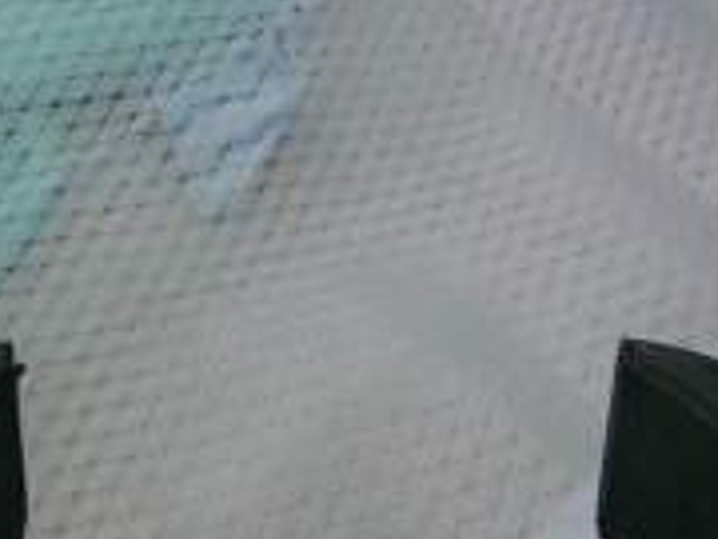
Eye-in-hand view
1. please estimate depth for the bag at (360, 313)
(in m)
0.206
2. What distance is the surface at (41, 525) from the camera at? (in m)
0.162
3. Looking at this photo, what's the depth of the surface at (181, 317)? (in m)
0.196
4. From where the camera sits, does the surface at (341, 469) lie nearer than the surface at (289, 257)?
yes
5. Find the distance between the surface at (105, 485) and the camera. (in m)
0.169
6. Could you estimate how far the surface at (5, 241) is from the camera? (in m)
0.197
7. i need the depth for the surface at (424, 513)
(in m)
0.177
